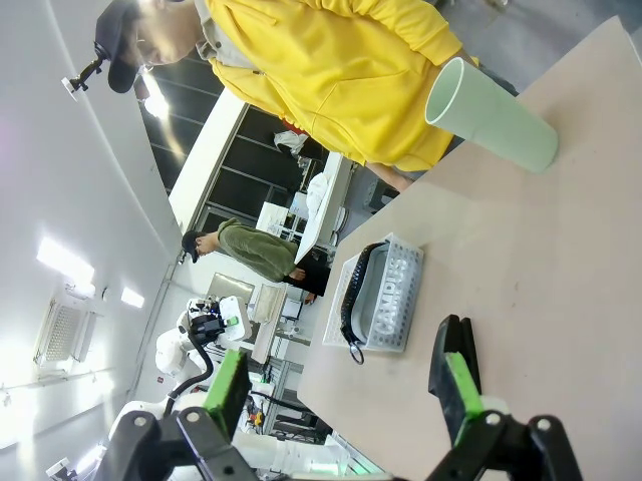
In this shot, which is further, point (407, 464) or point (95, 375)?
point (95, 375)

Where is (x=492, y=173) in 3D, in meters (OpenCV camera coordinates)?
(0.260, -0.115, 0.505)

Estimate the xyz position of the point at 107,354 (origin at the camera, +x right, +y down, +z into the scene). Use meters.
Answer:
(-2.528, 1.246, 3.639)

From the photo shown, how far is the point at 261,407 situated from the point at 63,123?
2382 mm

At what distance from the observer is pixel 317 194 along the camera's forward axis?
2301mm

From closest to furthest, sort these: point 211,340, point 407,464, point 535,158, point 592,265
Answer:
point 592,265 → point 535,158 → point 407,464 → point 211,340

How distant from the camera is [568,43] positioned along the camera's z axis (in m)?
1.304

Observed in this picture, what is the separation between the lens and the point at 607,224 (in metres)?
0.270

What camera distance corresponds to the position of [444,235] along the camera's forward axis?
596 mm

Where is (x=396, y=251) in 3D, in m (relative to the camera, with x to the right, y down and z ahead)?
(0.132, 0.004, 0.630)

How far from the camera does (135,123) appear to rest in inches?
118.09

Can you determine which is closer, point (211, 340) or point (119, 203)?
point (211, 340)

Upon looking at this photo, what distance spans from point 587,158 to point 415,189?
49.7 cm

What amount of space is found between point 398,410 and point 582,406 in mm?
345

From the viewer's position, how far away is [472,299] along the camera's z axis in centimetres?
46.3

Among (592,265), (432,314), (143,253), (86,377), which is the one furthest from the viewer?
(143,253)

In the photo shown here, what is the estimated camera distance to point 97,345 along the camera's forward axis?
3.315 meters

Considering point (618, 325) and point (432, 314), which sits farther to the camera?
point (432, 314)

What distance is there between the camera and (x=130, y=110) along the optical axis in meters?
2.802

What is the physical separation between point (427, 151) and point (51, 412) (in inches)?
137.73

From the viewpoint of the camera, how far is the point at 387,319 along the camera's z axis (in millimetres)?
599

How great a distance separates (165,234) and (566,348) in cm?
542.1

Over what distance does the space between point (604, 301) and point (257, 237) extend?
2.508 meters
